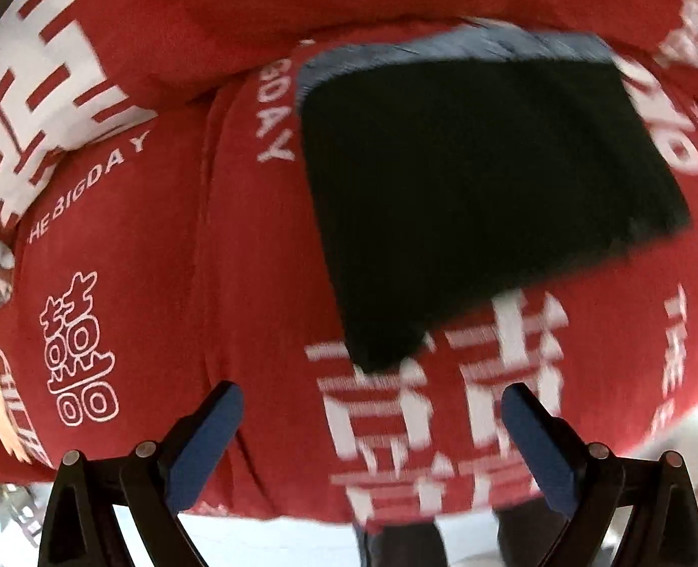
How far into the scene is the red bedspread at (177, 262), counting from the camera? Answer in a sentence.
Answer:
The depth at the red bedspread at (177, 262) is 24.1 centimetres.
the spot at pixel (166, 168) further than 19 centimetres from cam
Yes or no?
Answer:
Yes
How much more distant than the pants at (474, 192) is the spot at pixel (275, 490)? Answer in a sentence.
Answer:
Taking the pants at (474, 192) as the reference, the spot at pixel (275, 490) is farther away by 3.8 centimetres.
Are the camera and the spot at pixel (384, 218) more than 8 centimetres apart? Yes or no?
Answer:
Yes
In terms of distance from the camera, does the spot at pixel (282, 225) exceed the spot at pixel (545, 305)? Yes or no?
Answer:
Yes
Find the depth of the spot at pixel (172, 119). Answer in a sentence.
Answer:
The camera is separated from the spot at pixel (172, 119) by 26.9 centimetres.
